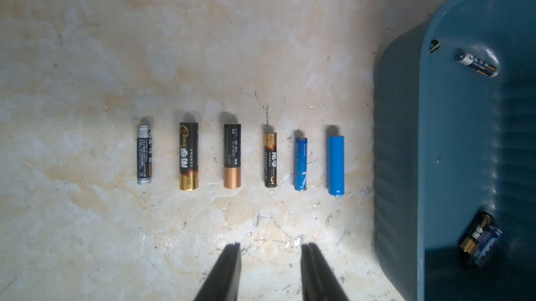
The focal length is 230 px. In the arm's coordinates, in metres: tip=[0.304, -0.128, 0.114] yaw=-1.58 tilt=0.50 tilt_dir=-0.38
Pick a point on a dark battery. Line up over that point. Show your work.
Dark battery: pixel (188, 128)
Where the gripper would land: (254, 187)
Gap right in the image ≈ -0.050 m
Gap up in the image ≈ 0.049 m
Image right, in the arm's axes = (cos(yaw), sin(yaw)) = (cos(-1.58), sin(-1.58)) = (-0.009, -1.000)
Image up, in the arm's axes = (-sin(yaw), cos(yaw)) = (1.000, -0.009)
Move = gap right · image right + gap up · image up = -0.050 · (-0.009, -1.000) + 0.049 · (1.000, -0.009) = (0.049, 0.050) m
Goal = tip + move = (0.304, -0.128) + (0.049, 0.050) = (0.353, -0.078) m
Length of the move = √(0.049² + 0.050²) = 0.070 m
Lined up to begin with (within 0.02 m)? 0.070 ≥ 0.02, so no
